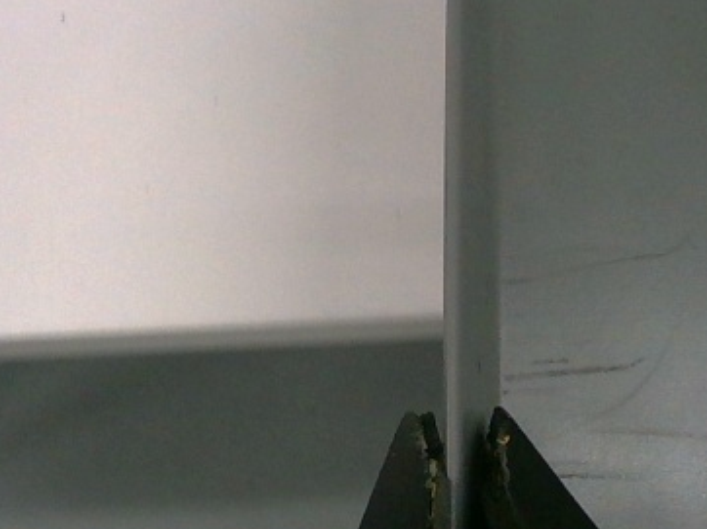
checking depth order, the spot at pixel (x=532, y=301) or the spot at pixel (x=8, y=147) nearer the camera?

the spot at pixel (x=532, y=301)

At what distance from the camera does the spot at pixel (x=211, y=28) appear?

294 mm

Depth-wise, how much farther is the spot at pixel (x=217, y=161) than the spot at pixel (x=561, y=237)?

151 mm

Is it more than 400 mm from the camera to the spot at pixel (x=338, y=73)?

nope

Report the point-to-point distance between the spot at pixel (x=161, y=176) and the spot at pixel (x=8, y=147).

56 mm

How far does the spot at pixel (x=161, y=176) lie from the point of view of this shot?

269 mm

